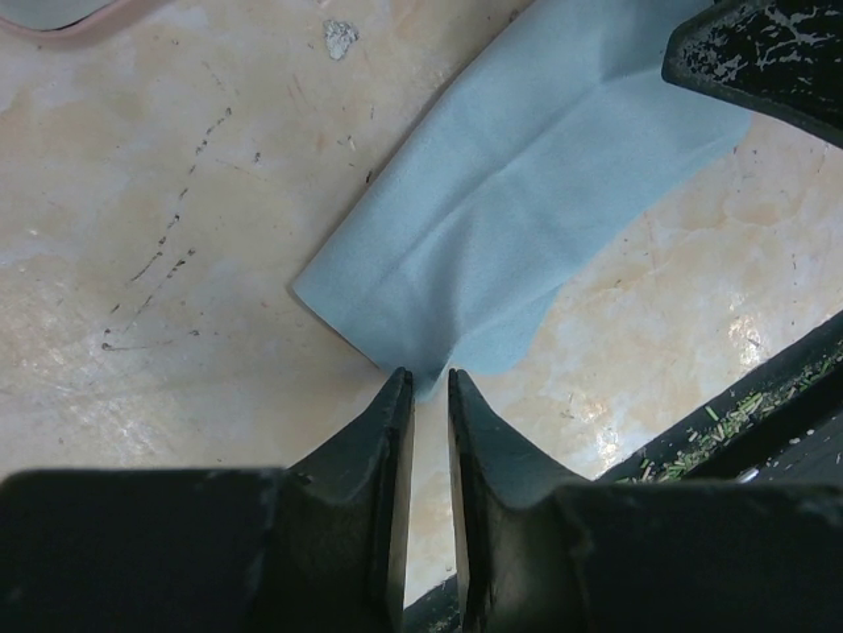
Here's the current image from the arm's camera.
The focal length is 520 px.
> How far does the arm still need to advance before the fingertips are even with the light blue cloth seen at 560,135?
0.054 m.
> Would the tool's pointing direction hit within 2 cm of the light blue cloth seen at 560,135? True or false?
False.
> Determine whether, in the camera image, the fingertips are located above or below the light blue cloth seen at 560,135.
Below.
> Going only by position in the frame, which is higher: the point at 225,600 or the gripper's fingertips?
The gripper's fingertips.
